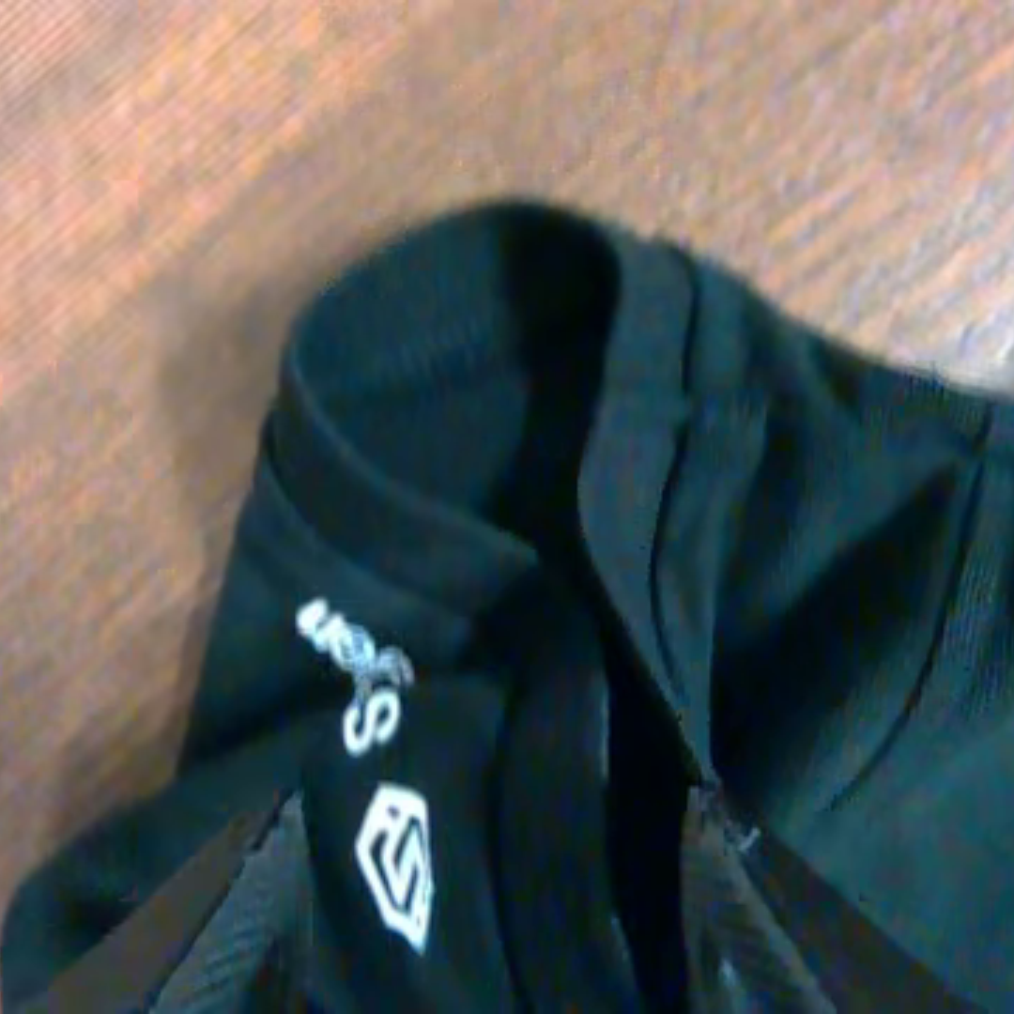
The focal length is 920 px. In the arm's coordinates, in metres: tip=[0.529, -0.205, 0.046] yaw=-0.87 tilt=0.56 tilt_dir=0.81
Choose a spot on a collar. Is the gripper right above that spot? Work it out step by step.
Collar: at (446, 423)
Spot straight below the gripper: (509, 774)
Offset right in the image ≈ -0.011 m
Offset up in the image ≈ 0.052 m
Image right, in the arm's axes = (cos(yaw), sin(yaw)) = (cos(-0.87), sin(-0.87)) = (0.645, -0.764)
Image up, in the arm's axes = (-sin(yaw), cos(yaw)) = (0.764, 0.645)
Move = offset right · image right + offset up · image up = -0.011 · (0.645, -0.764) + 0.052 · (0.764, 0.645) = (0.033, 0.042) m
Target = tip + move = (0.529, -0.205) + (0.033, 0.042) = (0.562, -0.163) m
Distance to move = √(0.033² + 0.042²) = 0.053 m
Lined up (within 0.02 m)? 0.053 ≥ 0.02, so no
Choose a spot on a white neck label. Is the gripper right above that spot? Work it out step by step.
White neck label: at (392, 857)
Spot straight below the gripper: (509, 774)
Offset right in the image ≈ -0.017 m
Offset up in the image ≈ -0.012 m
Image right, in the arm's axes = (cos(yaw), sin(yaw)) = (cos(-0.87), sin(-0.87)) = (0.645, -0.764)
Image up, in the arm's axes = (-sin(yaw), cos(yaw)) = (0.764, 0.645)
Move = offset right · image right + offset up · image up = -0.017 · (0.645, -0.764) + (-0.012) · (0.764, 0.645) = (-0.020, 0.005) m
Target = tip + move = (0.529, -0.205) + (-0.020, 0.005) = (0.509, -0.200) m
Distance to move = √((-0.020)² + 0.005²) = 0.021 m
Lined up (within 0.02 m)? 0.021 ≥ 0.02, so no
